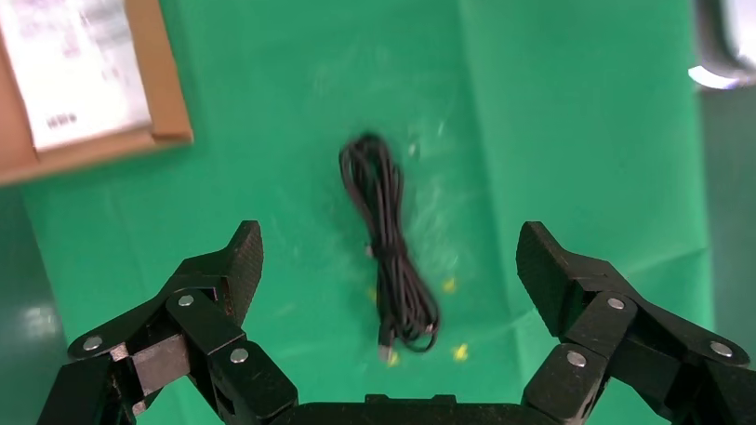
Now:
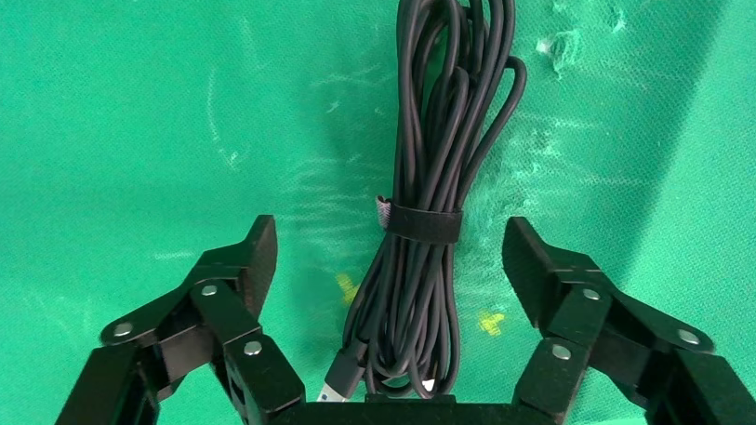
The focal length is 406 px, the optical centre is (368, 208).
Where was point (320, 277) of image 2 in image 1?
[343, 350]
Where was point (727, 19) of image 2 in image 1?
[490, 161]
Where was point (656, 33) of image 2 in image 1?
[462, 176]
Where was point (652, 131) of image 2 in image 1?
[482, 220]
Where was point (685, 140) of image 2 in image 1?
[500, 219]
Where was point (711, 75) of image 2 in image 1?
[496, 186]
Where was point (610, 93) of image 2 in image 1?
[453, 209]
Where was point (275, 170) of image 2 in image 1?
[303, 299]
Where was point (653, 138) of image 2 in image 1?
[484, 223]
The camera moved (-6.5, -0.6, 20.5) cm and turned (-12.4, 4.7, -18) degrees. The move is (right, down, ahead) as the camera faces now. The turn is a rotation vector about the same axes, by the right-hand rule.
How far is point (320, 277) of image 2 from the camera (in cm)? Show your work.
Same point in image 1: (343, 350)
Lens distortion: small
With the camera's turn undone = (343, 350) rotated by (12.4, -4.7, 18) degrees = (284, 240)
Disparity in y = 240 - 277 = -37 px
Pixels from centre = 240 - 208 = 32 px
Depth = (focal length * move down - pixels from centre * move ahead) / disparity = (406 * (-0.6) - 32 * 20.5) / (-37) = (-243.6 - 656) / (-37) = -899.6 / (-37) = 24.3 cm
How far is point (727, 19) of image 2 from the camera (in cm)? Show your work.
Same point in image 1: (490, 161)
Lens distortion: small
With the camera's turn undone = (490, 161) rotated by (12.4, -4.7, 18) degrees = (481, 108)
Disparity in x = 481 - 727 = -246 px
Pixels from centre = 481 - 368 = 113 px
Depth = (focal length * move right - pixels from centre * move ahead) / disparity = (406 * (-6.5) - 113 * 20.5) / (-246) = (-2639 - 2316.5) / (-246) = -4955.5 / (-246) = 20.1 cm
